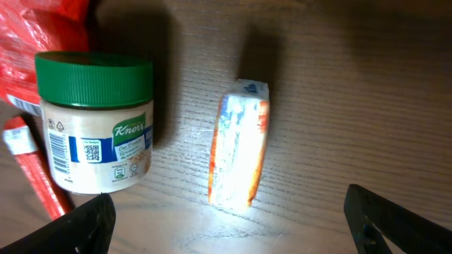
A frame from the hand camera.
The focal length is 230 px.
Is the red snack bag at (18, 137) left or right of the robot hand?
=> Left.
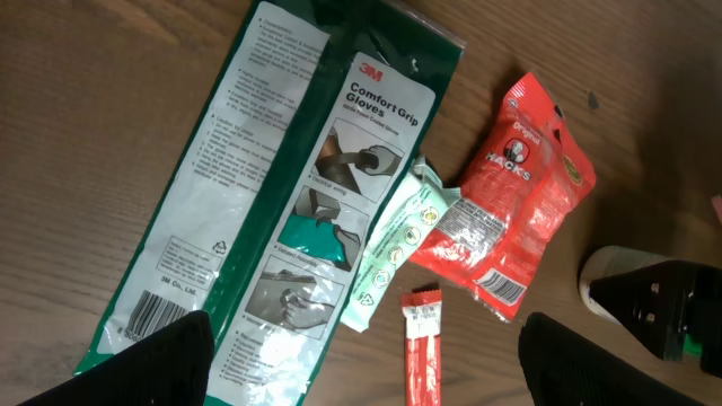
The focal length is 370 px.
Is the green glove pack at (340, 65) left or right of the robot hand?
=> Left.
